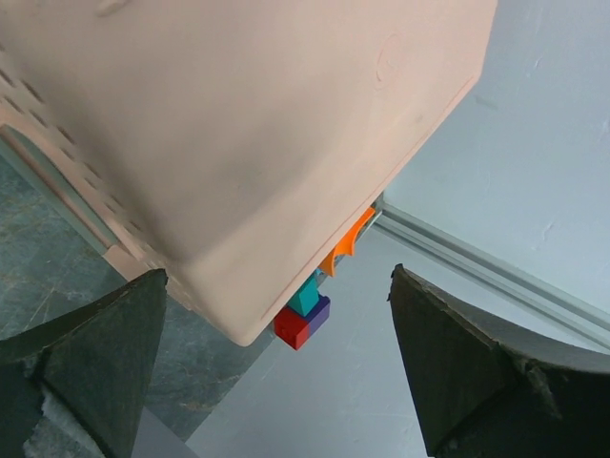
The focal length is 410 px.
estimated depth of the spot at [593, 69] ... 12.1 in
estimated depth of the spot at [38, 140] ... 5.4 in
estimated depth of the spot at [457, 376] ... 3.8 in
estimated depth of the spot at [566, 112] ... 13.4 in
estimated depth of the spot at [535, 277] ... 19.4 in
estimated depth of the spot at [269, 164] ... 6.2 in
